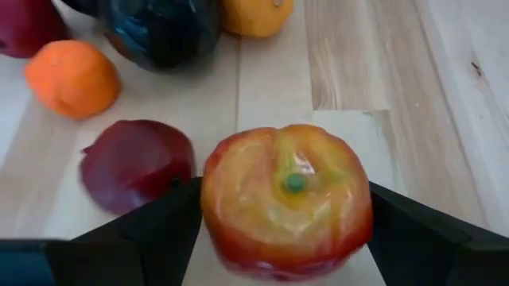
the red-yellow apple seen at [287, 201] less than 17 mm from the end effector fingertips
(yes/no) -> no
